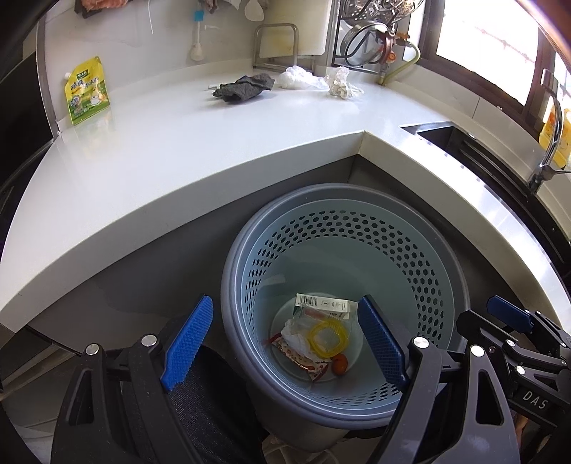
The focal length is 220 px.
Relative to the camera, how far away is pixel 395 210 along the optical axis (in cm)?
25.9

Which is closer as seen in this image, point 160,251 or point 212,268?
point 160,251

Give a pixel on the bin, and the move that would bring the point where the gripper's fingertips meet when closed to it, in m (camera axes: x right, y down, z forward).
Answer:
(343, 296), offset (0.115, 0.080, 0.284)

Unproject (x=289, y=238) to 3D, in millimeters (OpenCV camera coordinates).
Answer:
(5, -1, 288)

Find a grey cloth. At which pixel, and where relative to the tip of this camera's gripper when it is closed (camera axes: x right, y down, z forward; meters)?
[244,87], offset (-0.058, -0.252, 0.126)

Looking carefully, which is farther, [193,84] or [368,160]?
[193,84]

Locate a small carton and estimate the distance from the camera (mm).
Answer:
(323, 303), 384 mm

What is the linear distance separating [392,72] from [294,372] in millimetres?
941

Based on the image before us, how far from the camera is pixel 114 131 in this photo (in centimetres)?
23.1

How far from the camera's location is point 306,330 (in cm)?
37.7

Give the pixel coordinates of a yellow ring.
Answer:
[328,337]

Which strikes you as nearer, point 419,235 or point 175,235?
point 175,235

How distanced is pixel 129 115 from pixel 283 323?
49.7 centimetres

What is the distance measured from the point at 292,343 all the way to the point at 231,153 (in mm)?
311

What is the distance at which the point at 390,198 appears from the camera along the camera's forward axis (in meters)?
0.254

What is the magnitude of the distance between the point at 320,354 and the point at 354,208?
26.1 cm

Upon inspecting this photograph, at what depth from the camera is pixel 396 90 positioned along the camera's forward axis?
59.5 cm

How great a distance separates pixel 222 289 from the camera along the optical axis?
0.176 meters

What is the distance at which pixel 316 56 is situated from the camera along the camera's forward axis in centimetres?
47.4

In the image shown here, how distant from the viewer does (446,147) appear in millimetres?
482

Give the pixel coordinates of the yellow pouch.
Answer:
(86, 91)

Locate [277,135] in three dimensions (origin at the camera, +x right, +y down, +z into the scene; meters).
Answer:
(-0.008, -0.106, 0.206)
